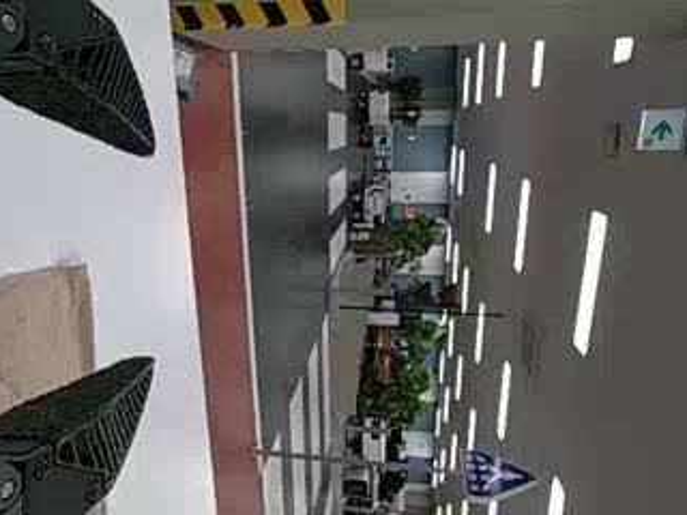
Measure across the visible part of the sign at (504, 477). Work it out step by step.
Physical size ≈ 48.8 cm
Edges: (464, 477), (535, 477)
Size in the image = 535 - 464 = 71 px
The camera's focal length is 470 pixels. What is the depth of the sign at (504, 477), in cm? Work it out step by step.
Depth = focal length × physical size / size in the image = 470 × 48.8 / 71 = 323.0 cm
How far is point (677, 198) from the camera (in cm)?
277.0
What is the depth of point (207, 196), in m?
2.715
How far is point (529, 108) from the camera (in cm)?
620.0
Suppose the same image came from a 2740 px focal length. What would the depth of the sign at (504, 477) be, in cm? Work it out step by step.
Depth = focal length × physical size / size in the image = 2740 × 48.8 / 71 = 1883.3 cm
